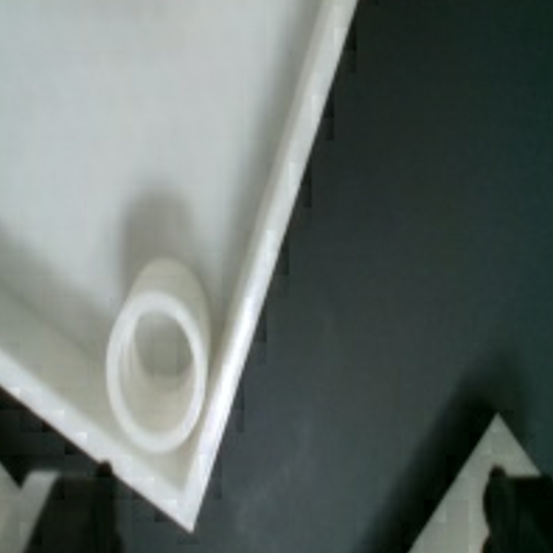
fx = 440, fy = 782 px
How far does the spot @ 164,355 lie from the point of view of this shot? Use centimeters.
approximately 17.3 centimeters
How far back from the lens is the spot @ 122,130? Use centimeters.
approximately 16.2 centimeters
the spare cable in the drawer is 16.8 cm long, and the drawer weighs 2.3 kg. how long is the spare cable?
the spare cable is 16.8 cm long.
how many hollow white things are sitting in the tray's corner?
there's one in the corner.
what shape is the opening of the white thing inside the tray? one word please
round
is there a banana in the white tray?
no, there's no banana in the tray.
